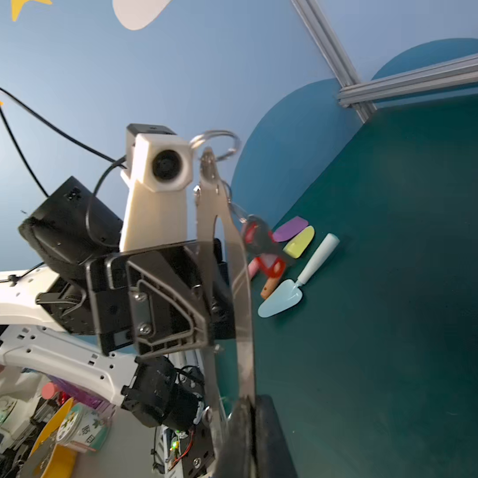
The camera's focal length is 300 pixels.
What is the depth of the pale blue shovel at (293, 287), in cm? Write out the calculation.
True span: about 19.1 cm
Edge pixels: (265, 317), (339, 240)
Span in pixels = sqrt((339 - 265)^2 + (317 - 240)^2) = 107 px
Depth = focal length * true span / span in pixels = 300 * 19.1 / 107 = 53.6 cm
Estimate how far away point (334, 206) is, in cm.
66.2
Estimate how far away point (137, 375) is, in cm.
46.7
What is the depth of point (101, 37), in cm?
61.4
